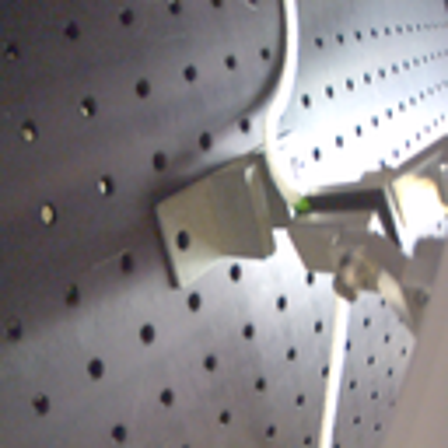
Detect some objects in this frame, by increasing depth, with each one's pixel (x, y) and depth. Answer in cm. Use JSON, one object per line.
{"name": "perforated metal panel", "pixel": [110, 110], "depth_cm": 14.0}
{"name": "metal bracket", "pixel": [232, 211], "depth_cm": 15.6}

